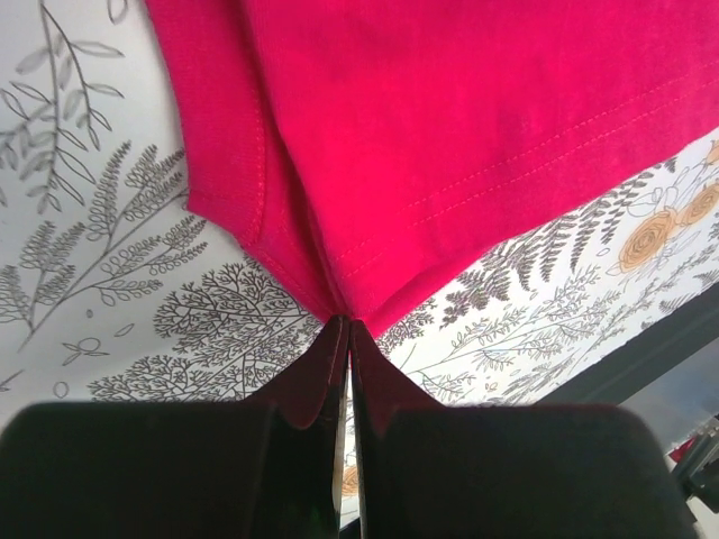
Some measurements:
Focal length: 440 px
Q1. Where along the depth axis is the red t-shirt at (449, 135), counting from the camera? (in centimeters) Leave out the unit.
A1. 14.1

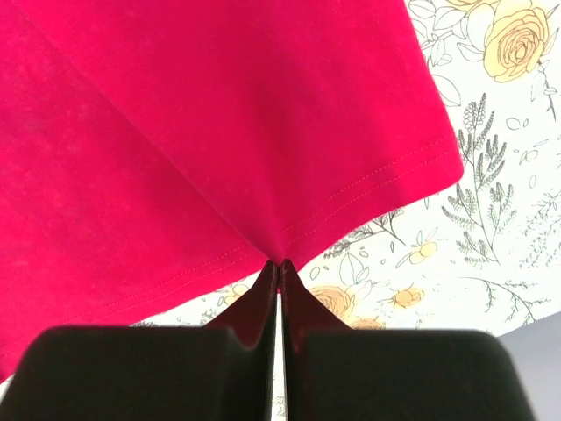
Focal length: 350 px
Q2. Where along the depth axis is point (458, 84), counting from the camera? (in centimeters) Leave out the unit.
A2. 14.0

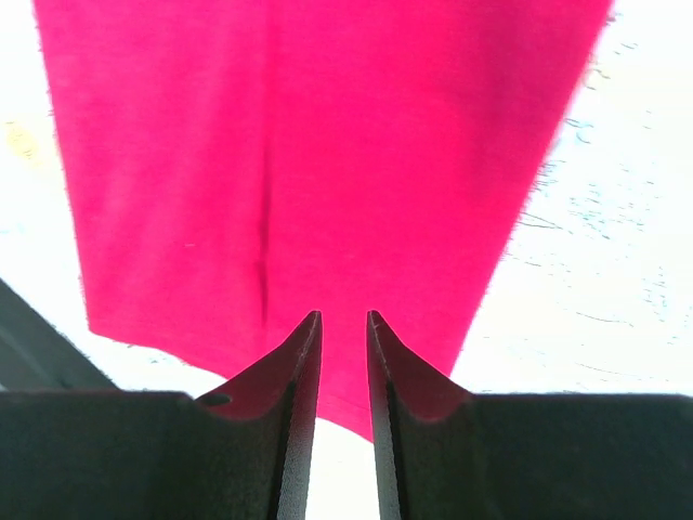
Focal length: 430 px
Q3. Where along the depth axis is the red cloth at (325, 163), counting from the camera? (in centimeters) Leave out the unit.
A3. 18.7

